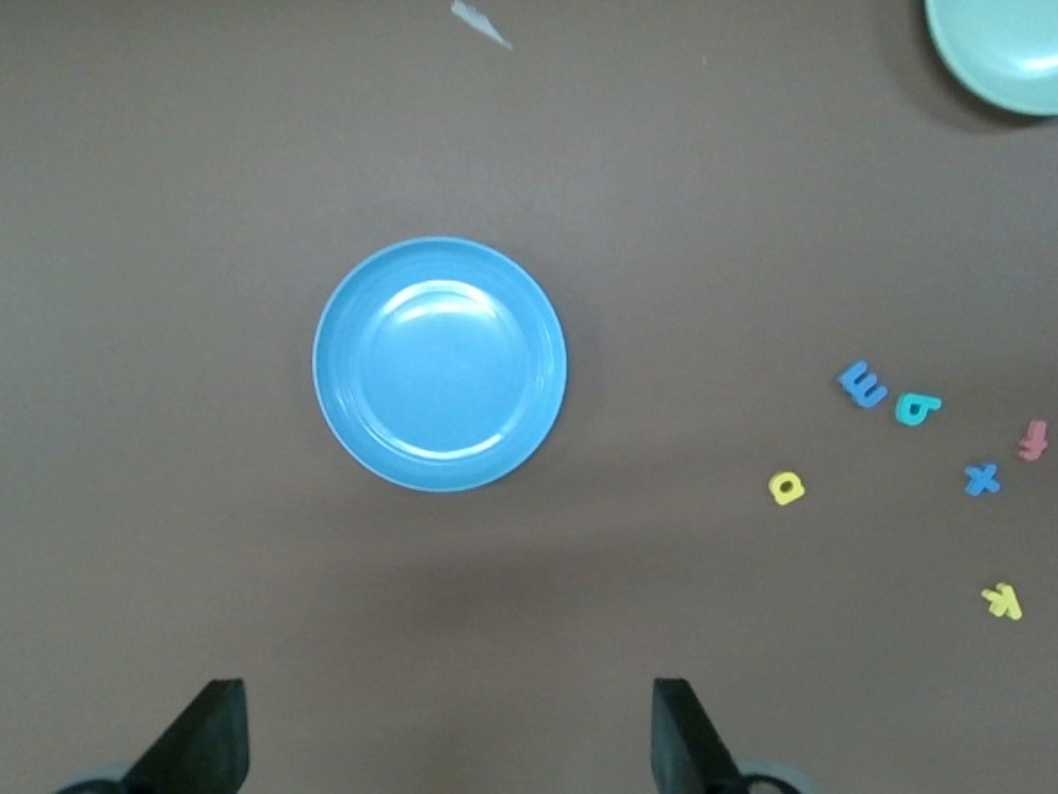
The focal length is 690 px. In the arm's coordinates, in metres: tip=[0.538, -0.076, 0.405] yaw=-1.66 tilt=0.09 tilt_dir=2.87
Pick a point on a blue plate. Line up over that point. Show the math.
Blue plate: pixel (441, 359)
Where the gripper would land: (490, 423)
Error right in the picture: about -0.039 m
Error up in the picture: about 0.052 m
Picture right, in the arm's axes = (cos(yaw), sin(yaw)) = (cos(-1.66), sin(-1.66)) = (-0.089, -0.996)
Picture up, in the arm's axes = (-sin(yaw), cos(yaw)) = (0.996, -0.089)
Move = error right * picture right + error up * picture up = -0.039 * (-0.089, -0.996) + 0.052 * (0.996, -0.089) = (0.055, 0.034) m
Goal = tip + move = (0.538, -0.076) + (0.055, 0.034) = (0.593, -0.042) m
Distance to move = sqrt(0.055^2 + 0.034^2) = 0.065 m
Lined up already (within 0.02 m)? 0.065 >= 0.02, so no
